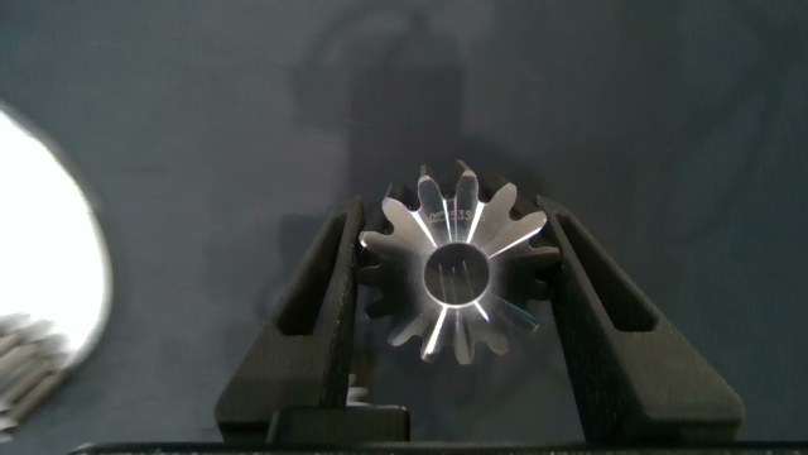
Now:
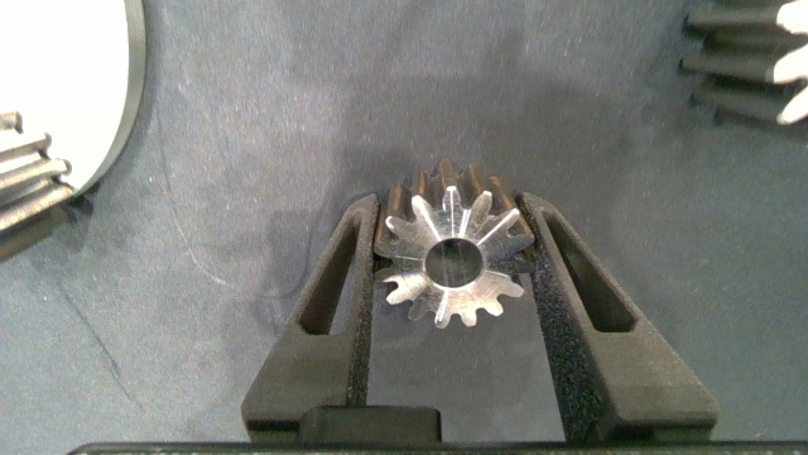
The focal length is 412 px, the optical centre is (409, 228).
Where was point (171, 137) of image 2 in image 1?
[140, 326]
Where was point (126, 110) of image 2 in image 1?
[112, 316]
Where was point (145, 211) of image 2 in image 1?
[121, 372]
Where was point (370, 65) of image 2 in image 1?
[267, 283]
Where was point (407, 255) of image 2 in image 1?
moved
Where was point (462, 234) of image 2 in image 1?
moved
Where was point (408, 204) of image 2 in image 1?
on the gripper
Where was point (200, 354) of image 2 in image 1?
out of view
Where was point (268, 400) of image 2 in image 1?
on the gripper
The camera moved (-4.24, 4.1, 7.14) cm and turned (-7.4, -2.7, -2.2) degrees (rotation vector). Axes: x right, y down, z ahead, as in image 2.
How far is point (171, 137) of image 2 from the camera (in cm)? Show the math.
Match in image 1: (140, 326)
Lens distortion: small
With the camera's turn undone = (140, 326) rotated by (7.4, 2.7, 2.2) degrees = (169, 260)
Shift in y = 260 - 137 = 123 px
Pixels from centre = 260 - 228 = 32 px
Depth = (focal length × move down - pixels from centre × move ahead) / shift = (412 × 4.1 - 32 × 7.14) / 123 = (1689.2 - 228.48) / 123 = 1460.72 / 123 = 11.9 cm
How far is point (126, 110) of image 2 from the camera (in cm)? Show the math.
Match in image 1: (112, 316)
Lens distortion: small
With the camera's turn undone = (112, 316) rotated by (7.4, 2.7, 2.2) degrees = (143, 249)
Shift in y = 249 - 110 = 139 px
Pixels from centre = 249 - 228 = 21 px
Depth = (focal length × move down - pixels from centre × move ahead) / shift = (412 × 4.1 - 21 × 7.14) / 139 = (1689.2 - 149.94) / 139 = 1539.26 / 139 = 11.1 cm
